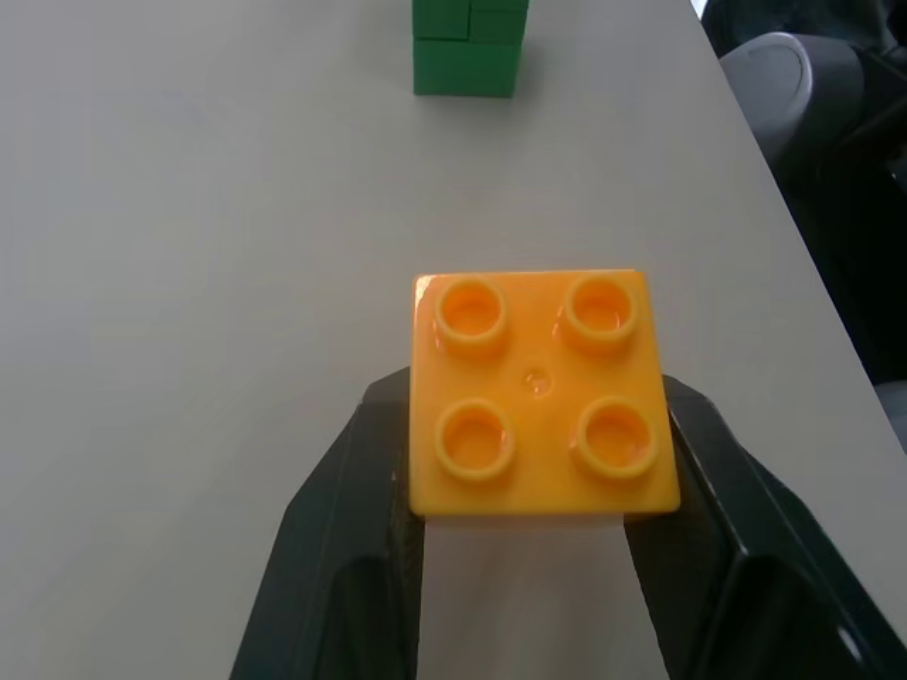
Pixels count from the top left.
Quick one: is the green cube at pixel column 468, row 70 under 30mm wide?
yes

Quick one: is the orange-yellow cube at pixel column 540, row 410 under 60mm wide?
yes

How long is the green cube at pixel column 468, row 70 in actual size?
3.2cm

